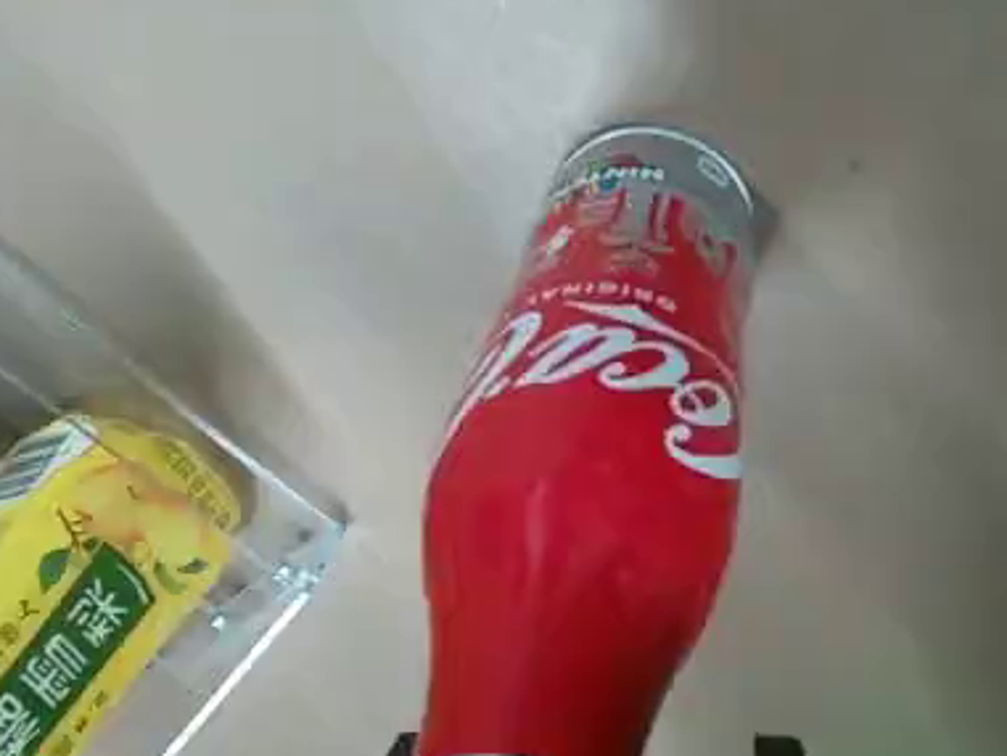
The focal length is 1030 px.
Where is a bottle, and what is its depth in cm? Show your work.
Location: (585, 482)
Edges: (425, 543), (701, 625)
Span in pixels = sqrt((701 - 425)^2 + (625 - 543)^2) = 288 px
True span ≈ 4.2 cm
Distance from the camera = focal length * true span / span in pixels = 1030 * 4.2 / 288 = 15.0 cm
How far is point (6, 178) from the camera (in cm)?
27.3
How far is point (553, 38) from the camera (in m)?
0.230
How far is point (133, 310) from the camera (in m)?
0.294
